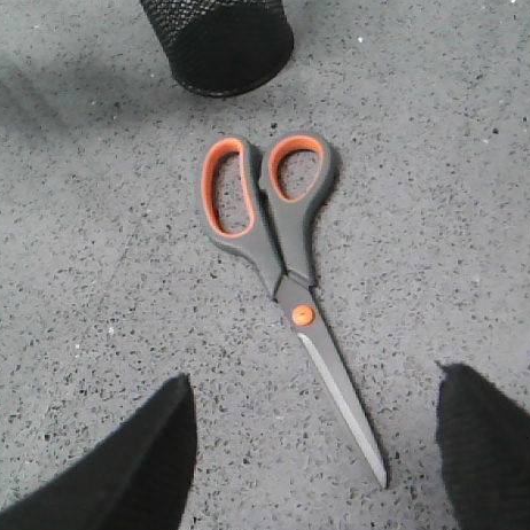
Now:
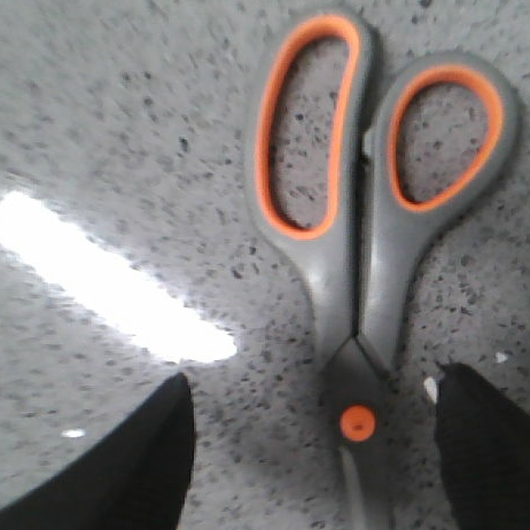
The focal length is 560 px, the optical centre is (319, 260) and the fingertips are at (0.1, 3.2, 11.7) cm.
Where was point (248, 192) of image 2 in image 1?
[207, 230]
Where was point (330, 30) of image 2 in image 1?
[228, 147]
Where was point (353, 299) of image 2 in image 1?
[279, 257]
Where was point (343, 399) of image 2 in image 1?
[290, 306]
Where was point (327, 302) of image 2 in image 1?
[264, 261]
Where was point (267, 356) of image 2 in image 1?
[243, 310]
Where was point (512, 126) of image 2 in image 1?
[329, 150]
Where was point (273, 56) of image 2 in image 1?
[203, 167]
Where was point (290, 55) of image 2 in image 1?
[212, 164]
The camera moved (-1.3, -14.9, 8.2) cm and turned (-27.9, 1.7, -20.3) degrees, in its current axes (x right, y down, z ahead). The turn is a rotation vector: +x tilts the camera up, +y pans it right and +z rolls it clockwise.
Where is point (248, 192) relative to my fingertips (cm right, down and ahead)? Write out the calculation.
Same point in image 1: (207, 230)
Lens distortion: small
Without the rotation = (207, 230) rotated by (27.9, -1.7, 20.3) degrees = (243, -123)
Disparity in y = -123 - 192 = -315 px
Pixels from centre = -123 - 260 = -383 px
Depth = (focal length * move down - pixels from centre * move ahead) / disparity = (560 * (-14.9) - (-383) * 8.2) / (-315) = (-8344 - (-3140.6)) / (-315) = -5203.4 / (-315) = 16.5 cm
Right of the camera = (x - centre x) * depth / focal length = (248 - 319) * 16.5 / 560 = -2.1 cm
Down from the camera = (y - centre y) * depth / focal length = (192 - 260) * 16.5 / 560 = -2.0 cm
Offset = (right, down, depth) - fingertips = (-2.1, -2.0, 16.5) - (0.1, 3.2, 11.7) = (-2.2, -5.2, 4.8) cm
Would the fingertips close on that exact spot? no
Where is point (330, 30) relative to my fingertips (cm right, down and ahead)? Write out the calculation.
Same point in image 1: (228, 147)
Lens distortion: small
Without the rotation = (228, 147) rotated by (27.9, -1.7, 20.3) degrees = (299, -233)
Disparity in y = -233 - 30 = -263 px
Pixels from centre = -233 - 260 = -493 px
Depth = (focal length * move down - pixels from centre * move ahead) / disparity = (560 * (-14.9) - (-493) * 8.2) / (-263) = (-8344 - (-4042.6)) / (-263) = -4301.4 / (-263) = 16.4 cm
Right of the camera = (x - centre x) * depth / focal length = (330 - 319) * 16.4 / 560 = 0.3 cm
Down from the camera = (y - centre y) * depth / focal length = (30 - 260) * 16.4 / 560 = -6.7 cm
Offset = (right, down, depth) - fingertips = (0.3, -6.7, 16.4) - (0.1, 3.2, 11.7) = (0.2, -9.9, 4.7) cm
Would the fingertips close on that exact spot? no
